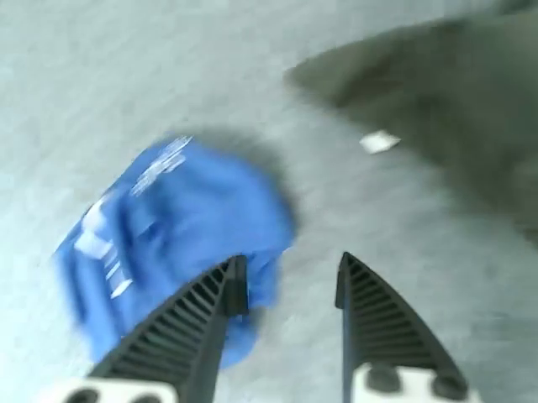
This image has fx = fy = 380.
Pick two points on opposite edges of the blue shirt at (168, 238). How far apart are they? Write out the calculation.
True size ≈ 17.5 cm
Endpoints: (61, 273), (283, 202)
Size in pixels = √((283 − 61)² + (273 − 202)²) = 233 px
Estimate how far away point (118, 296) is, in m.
0.26
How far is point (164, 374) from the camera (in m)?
0.08
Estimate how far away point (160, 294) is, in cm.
25.3
